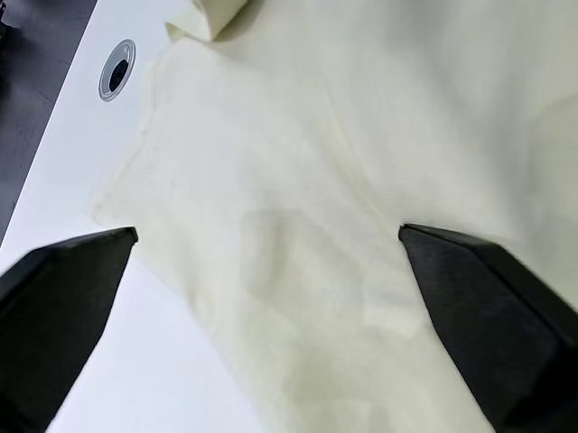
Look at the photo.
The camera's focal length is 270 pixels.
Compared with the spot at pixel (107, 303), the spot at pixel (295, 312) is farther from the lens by 3.1 cm.
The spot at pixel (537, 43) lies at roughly 8.6 cm from the camera.
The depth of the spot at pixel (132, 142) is 22.7 cm.
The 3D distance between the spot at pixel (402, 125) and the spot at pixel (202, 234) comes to 11.9 cm.
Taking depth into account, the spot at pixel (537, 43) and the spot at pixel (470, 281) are 8.4 cm apart.
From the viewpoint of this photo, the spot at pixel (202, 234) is 16.2 cm away.
